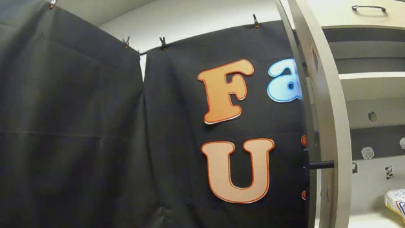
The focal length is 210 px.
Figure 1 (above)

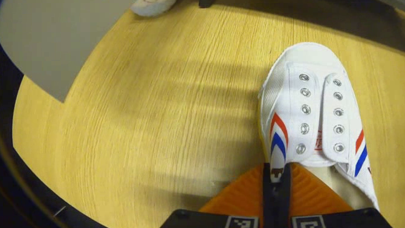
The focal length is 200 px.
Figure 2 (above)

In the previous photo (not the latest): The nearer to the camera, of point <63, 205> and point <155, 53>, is point <63, 205>.
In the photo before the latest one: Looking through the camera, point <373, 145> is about 19.0 inches away.
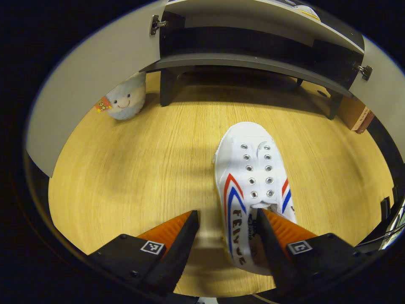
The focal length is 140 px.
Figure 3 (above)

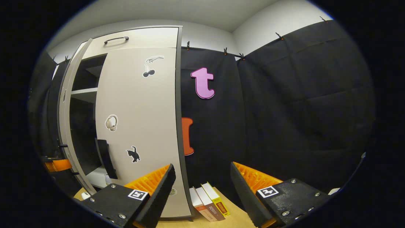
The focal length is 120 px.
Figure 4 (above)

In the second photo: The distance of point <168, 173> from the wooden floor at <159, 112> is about 3.0 inches.
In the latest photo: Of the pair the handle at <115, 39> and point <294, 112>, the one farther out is point <294, 112>.
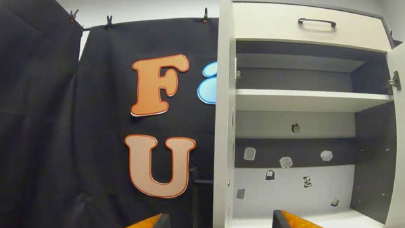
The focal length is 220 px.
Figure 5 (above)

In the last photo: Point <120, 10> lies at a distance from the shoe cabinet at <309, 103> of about 77.1 inches.
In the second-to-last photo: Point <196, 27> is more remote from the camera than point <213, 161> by 30.1 inches.
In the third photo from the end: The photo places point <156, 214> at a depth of 6.1 inches.
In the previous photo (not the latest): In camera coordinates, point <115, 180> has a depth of 9.3 inches.
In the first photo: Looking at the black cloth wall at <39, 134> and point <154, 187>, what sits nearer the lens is the black cloth wall at <39, 134>.
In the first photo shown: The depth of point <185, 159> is 41.3 inches.
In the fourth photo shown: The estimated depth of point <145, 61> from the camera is 12.1 inches.
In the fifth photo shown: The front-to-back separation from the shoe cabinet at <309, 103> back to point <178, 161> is 15.6 inches.
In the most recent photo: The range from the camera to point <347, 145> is 25.1 inches.
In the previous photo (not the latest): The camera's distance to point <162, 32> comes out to 13.8 inches.
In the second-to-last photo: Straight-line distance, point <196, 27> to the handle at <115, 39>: 75.9 inches.
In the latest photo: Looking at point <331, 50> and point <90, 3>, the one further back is point <90, 3>.
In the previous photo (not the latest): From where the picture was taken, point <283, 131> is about 25.8 inches away.
